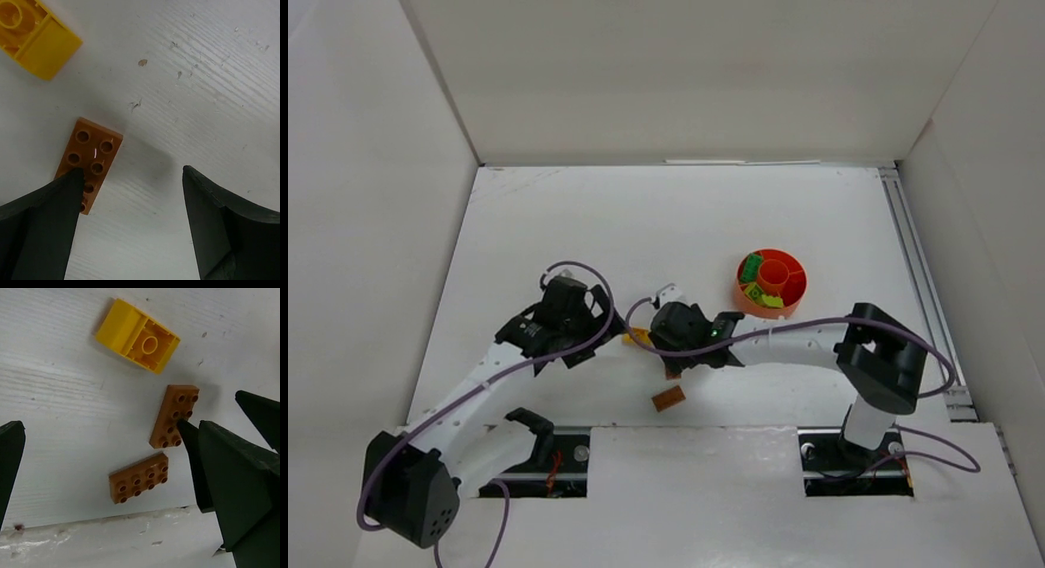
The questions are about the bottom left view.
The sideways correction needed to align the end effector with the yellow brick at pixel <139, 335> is 0.019 meters right.
